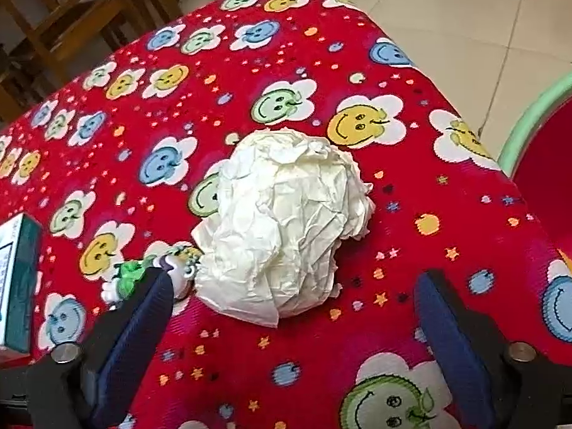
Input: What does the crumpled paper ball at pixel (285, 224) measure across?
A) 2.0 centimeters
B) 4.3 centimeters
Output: B
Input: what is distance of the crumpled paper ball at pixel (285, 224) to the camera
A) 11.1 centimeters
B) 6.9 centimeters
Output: A
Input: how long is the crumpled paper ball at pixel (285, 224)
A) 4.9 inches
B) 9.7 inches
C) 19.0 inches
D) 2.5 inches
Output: D
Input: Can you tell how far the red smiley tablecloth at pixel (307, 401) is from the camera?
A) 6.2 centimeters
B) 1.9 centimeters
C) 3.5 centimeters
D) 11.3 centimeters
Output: D
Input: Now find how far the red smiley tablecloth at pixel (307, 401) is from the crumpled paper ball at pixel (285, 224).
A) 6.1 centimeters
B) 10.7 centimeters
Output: A
